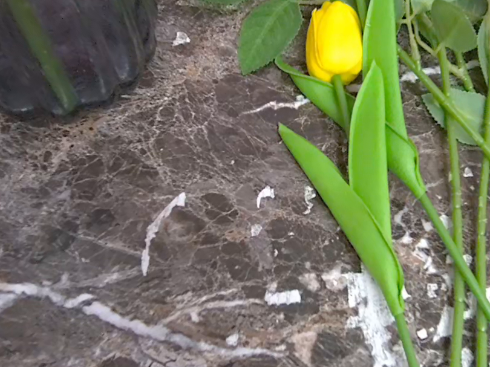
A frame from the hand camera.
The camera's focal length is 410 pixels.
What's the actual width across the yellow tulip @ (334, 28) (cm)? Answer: ~3.2cm
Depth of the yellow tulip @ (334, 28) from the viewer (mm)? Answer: ~232mm
